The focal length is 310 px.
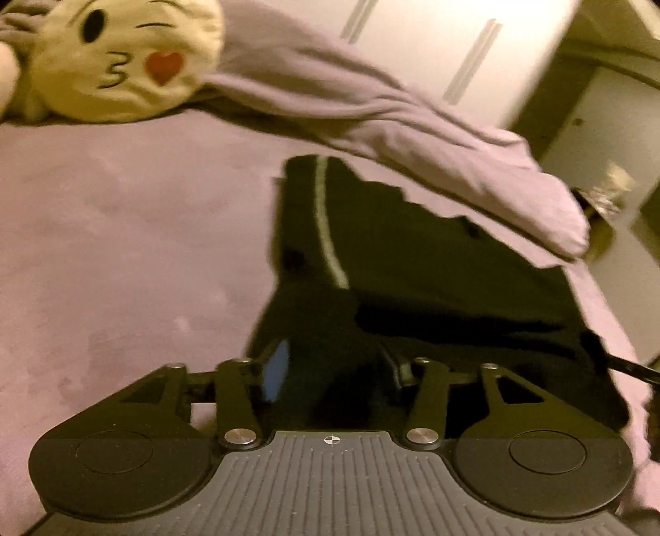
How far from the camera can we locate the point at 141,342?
0.524ft

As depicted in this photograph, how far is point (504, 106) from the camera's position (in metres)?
1.749

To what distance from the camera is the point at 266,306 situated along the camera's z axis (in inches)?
8.39

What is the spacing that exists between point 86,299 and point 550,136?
3817 mm

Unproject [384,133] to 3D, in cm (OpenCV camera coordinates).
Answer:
(10.0, -26.2, 53.3)

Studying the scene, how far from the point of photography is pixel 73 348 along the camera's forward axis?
0.132m

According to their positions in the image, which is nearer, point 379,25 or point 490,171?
point 490,171

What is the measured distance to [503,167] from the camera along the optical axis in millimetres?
666

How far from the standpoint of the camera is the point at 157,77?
31.3 centimetres

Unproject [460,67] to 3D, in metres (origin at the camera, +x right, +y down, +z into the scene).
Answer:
(0.867, -1.385, 1.611)

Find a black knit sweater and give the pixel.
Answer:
(433,280)

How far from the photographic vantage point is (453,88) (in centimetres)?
171.7

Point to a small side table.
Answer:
(601, 232)

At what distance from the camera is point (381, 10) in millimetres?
1393

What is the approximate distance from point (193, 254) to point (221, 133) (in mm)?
267

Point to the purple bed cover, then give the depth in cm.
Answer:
[123,247], 20.1 cm

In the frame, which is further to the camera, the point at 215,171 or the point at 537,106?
the point at 537,106

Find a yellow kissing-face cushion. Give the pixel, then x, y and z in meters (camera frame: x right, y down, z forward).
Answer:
(123, 62), at (-0.274, -0.279, 0.264)

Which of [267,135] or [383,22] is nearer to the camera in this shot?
[267,135]

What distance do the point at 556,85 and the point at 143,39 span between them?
13.496 ft

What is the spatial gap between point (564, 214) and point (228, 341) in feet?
2.828
